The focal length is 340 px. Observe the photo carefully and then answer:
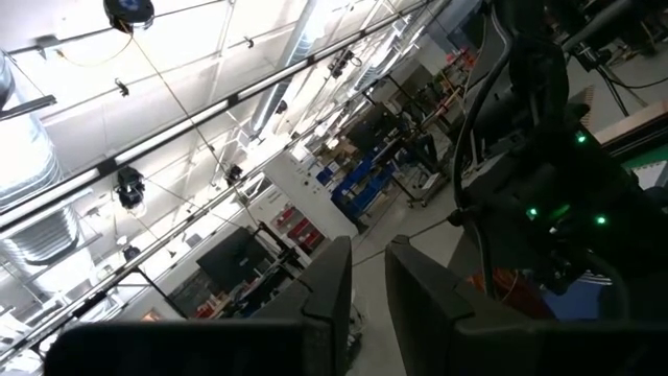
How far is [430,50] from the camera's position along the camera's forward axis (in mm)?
4902

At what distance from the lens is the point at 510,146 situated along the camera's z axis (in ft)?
0.905

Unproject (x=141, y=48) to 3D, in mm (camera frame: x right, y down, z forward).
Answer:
(-1635, -1193, 2799)

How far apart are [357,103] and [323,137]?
75.4 cm

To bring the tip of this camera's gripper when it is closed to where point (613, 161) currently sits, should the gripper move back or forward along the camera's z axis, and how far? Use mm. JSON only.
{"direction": "forward", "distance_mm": 156}

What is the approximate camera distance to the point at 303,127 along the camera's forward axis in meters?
5.241

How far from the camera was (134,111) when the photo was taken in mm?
3278

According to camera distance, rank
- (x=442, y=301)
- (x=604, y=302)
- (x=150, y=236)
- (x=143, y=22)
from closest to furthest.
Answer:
(x=442, y=301) → (x=604, y=302) → (x=143, y=22) → (x=150, y=236)

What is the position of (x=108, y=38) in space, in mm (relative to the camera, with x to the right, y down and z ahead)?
(-1719, -1150, 2509)

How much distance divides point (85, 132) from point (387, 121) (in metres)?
3.390

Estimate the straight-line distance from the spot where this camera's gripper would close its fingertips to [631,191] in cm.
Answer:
26.4

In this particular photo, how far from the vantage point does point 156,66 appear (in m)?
3.059

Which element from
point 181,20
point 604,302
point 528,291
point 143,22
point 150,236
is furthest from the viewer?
point 150,236

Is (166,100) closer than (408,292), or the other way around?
(408,292)

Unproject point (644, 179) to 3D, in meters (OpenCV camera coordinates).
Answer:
(0.493, -0.020, 0.536)

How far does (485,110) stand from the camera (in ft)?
0.976

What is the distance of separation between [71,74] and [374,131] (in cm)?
326.3

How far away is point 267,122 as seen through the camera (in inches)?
201.47

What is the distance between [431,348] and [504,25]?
31.0 cm

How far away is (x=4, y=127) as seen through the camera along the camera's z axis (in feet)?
6.421

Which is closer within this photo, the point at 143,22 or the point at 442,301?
the point at 442,301

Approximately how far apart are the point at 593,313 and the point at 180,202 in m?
5.332

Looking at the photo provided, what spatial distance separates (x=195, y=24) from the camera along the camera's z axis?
3085mm

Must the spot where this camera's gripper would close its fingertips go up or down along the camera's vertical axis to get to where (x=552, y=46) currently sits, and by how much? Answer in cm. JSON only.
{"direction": "up", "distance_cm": 13.3}

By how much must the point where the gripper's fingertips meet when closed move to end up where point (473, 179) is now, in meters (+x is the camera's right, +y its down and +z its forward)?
(0.098, -0.029, 0.158)

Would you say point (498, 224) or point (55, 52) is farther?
point (55, 52)

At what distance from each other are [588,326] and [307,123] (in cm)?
533.5
